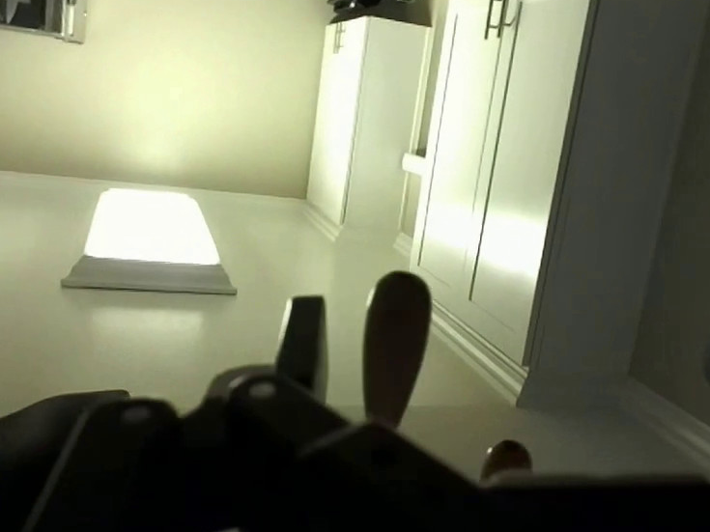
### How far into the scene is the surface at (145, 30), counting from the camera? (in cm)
424

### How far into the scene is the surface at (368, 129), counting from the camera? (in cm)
421

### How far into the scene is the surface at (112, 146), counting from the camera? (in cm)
438

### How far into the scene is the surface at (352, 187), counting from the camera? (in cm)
429

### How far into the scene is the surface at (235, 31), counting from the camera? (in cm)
439

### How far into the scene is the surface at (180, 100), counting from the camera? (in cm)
441

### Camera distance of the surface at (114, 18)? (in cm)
418

